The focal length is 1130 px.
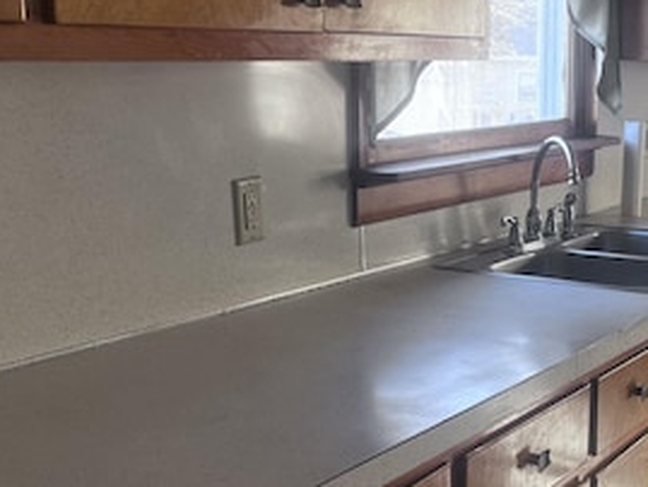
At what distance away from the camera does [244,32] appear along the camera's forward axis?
152 centimetres

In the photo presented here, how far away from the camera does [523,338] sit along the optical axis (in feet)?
5.86

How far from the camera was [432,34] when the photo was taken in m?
1.88

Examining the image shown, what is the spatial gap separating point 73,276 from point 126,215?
5.2 inches

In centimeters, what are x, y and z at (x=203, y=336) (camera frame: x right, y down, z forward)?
(-19, 15, 181)

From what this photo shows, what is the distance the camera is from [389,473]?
1.29 m

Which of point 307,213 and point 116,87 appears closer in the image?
point 116,87

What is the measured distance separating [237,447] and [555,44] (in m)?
2.10

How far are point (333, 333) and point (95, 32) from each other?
67 centimetres

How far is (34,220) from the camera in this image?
1641mm

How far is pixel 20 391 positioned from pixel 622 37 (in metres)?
2.30

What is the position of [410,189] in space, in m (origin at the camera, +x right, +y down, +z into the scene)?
(0.18, -0.11, 2.39)

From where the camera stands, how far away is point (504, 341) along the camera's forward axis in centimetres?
178

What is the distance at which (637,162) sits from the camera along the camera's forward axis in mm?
3142

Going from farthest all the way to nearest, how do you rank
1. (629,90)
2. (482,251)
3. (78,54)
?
1. (629,90)
2. (482,251)
3. (78,54)

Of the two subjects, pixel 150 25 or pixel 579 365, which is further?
pixel 579 365

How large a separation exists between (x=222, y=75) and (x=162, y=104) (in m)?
0.15

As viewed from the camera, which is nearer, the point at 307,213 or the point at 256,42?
the point at 256,42

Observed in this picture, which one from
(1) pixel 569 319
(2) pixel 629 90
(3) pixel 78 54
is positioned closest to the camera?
(3) pixel 78 54

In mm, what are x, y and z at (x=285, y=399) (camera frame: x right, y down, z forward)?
(-49, 204, 1492)

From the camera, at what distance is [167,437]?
135cm

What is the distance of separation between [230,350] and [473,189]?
103cm

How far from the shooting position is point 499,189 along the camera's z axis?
271 cm
